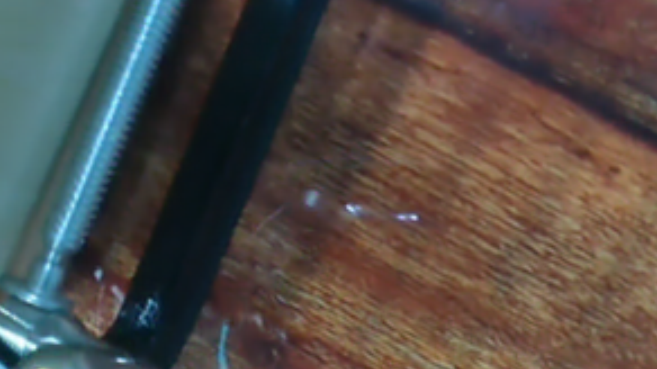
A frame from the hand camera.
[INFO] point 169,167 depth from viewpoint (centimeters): 43.7
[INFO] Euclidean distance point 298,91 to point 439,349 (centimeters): 12.7
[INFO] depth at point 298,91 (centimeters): 43.9
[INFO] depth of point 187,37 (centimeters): 43.6
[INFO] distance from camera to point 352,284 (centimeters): 44.2
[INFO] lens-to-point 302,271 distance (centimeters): 44.1
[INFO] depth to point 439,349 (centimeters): 44.3
